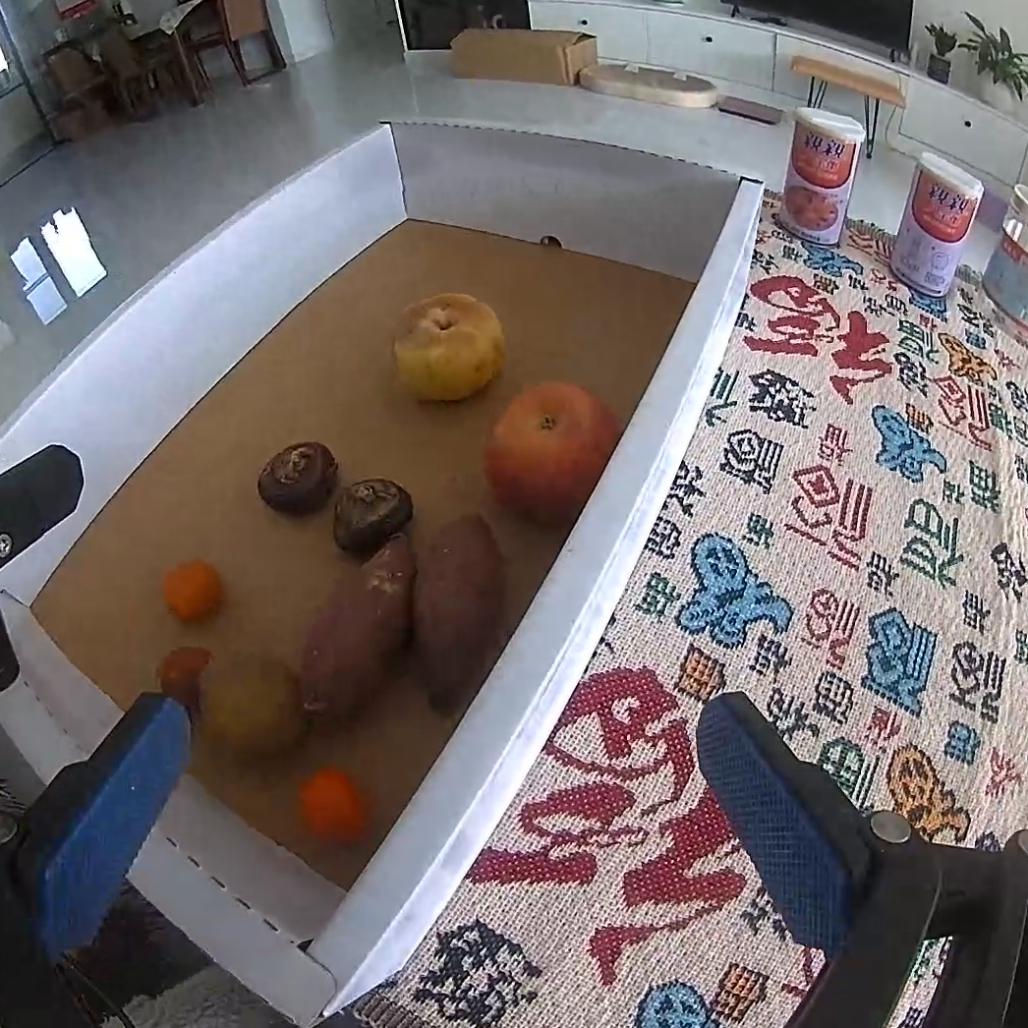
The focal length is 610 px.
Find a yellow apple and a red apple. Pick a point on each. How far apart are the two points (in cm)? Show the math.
Yellow apple: at (448, 341), depth: about 31.9 cm
Red apple: at (552, 443), depth: about 26.9 cm
Offset in the image plane: about 7.8 cm
Depth offset = 31.9 - 26.9 = 5.0 cm
Total distance = sqrt(offset in the image plane^2 + depth offset^2) = sqrt(7.8^2 + 5.0^2) = 9.3 cm
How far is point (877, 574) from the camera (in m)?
0.258
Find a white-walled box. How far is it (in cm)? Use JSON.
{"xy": [307, 944], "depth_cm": 13.3}
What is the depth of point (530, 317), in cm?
39.4
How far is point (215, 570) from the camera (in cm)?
31.4
